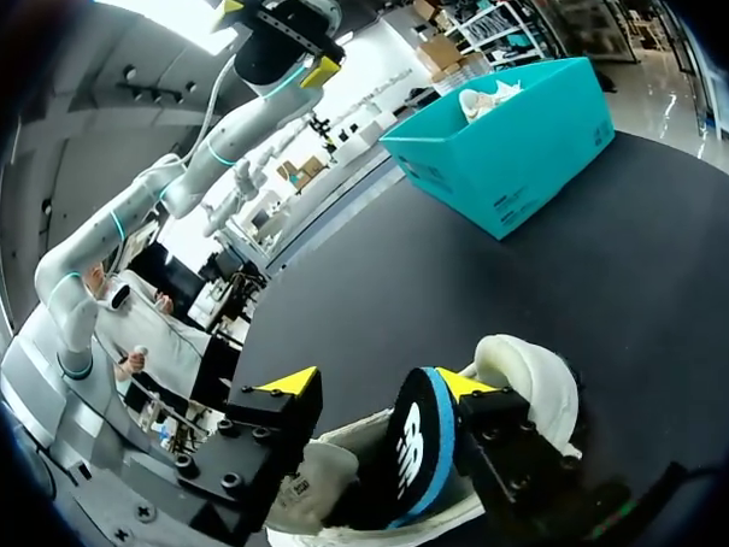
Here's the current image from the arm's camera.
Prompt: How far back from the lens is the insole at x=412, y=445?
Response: ~8.2 centimeters

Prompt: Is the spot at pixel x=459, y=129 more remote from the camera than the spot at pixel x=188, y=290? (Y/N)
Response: N

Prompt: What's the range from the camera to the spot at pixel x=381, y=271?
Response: ~41.9 centimeters

